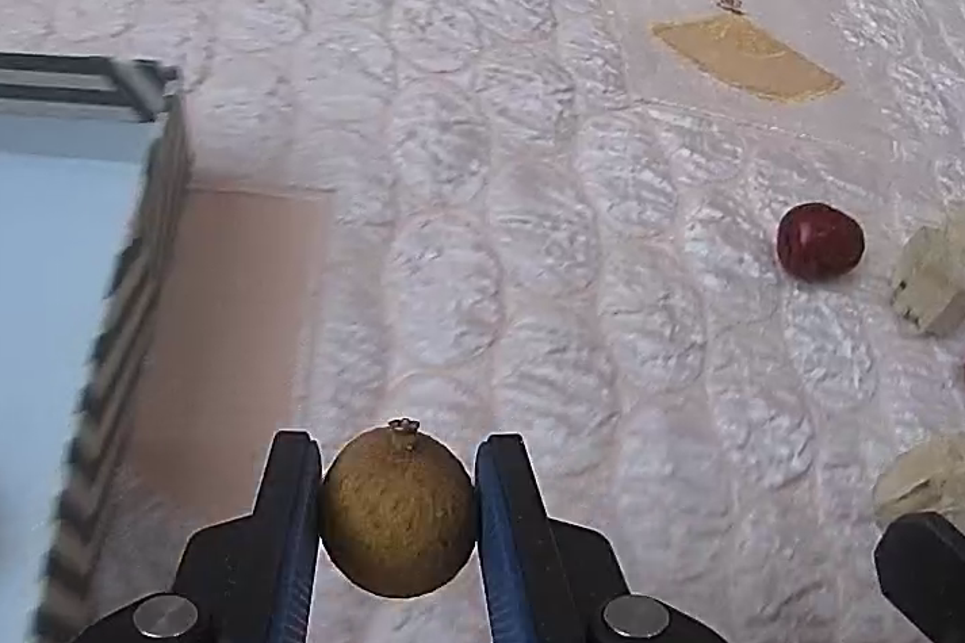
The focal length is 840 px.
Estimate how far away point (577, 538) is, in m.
0.095
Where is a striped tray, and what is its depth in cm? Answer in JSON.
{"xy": [118, 313], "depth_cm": 15.5}
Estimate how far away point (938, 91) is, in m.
0.280
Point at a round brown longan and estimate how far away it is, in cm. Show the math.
Position in the image: (399, 515)
Endpoints: (337, 453), (457, 573)
Span in pixels = sqrt((457 - 337)**2 + (573 - 453)**2) = 170 px
True span ~ 2.3 cm
Depth = focal length * true span / span in pixels = 840 * 2.3 / 170 = 11.4 cm
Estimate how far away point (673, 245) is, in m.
0.221
